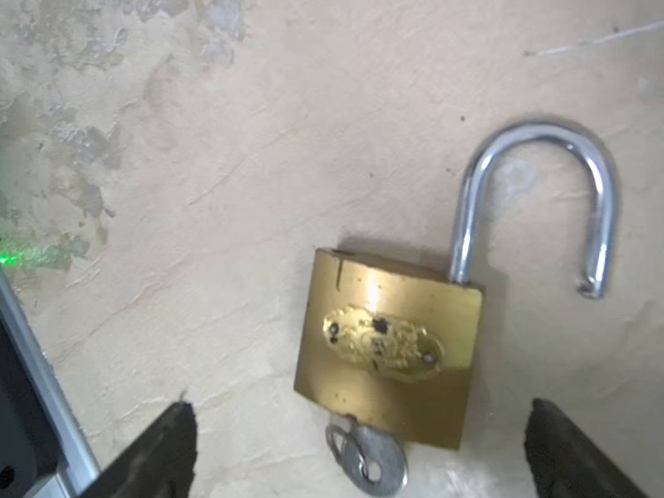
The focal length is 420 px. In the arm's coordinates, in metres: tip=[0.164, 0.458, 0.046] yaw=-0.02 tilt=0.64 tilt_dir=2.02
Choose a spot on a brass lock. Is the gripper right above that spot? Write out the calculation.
Brass lock: pixel (388, 348)
Going straight down, the gripper lands at: (375, 406)
Error right in the picture ≈ 0.004 m
Error up in the picture ≈ 0.014 m
Picture right, in the arm's axes = (cos(yaw), sin(yaw)) = (cos(-0.02), sin(-0.02)) = (1.000, -0.020)
Picture up, in the arm's axes = (-sin(yaw), cos(yaw)) = (0.020, 1.000)
Move = error right × picture right + error up × picture up = 0.004 × (1.000, -0.020) + 0.014 × (0.020, 1.000) = (0.004, 0.014) m
New position = tip + move = (0.164, 0.458) + (0.004, 0.014) = (0.168, 0.472) m
Distance to move = √(0.004² + 0.014²) = 0.015 m
Lined up (within 0.02 m)? 0.015 < 0.02, so yes
